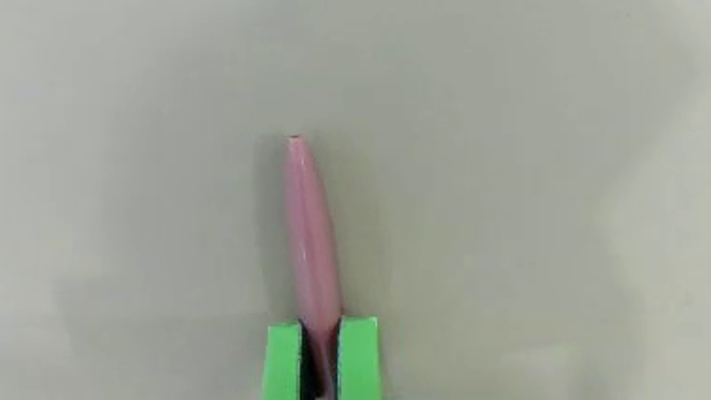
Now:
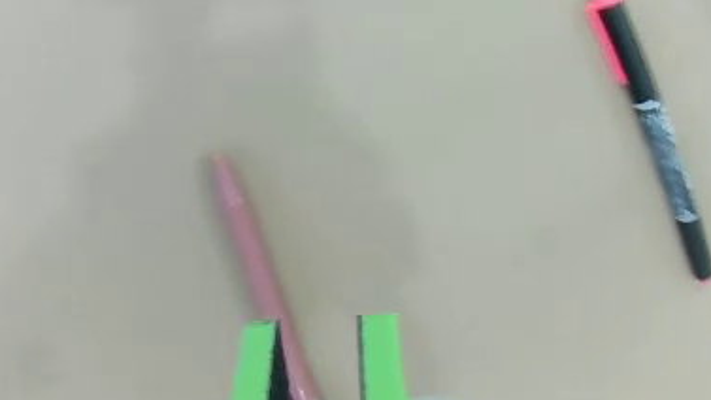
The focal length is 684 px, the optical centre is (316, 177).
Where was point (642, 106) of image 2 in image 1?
out of view
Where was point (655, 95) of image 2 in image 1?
out of view
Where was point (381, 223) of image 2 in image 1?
[583, 280]
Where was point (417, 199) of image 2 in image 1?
[644, 258]
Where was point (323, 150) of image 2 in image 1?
[541, 154]
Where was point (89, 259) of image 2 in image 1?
[130, 221]
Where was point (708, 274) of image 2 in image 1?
out of view
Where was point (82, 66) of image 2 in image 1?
out of view
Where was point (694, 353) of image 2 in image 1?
out of view
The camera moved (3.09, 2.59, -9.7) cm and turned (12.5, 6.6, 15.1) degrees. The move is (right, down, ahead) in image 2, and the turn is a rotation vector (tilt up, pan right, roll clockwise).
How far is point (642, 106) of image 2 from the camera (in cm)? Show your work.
Match in image 1: out of view, so can't triangulate
Estimated depth ≈ 25.1 cm
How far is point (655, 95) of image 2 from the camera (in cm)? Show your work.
Match in image 1: out of view, so can't triangulate
Estimated depth ≈ 25.0 cm
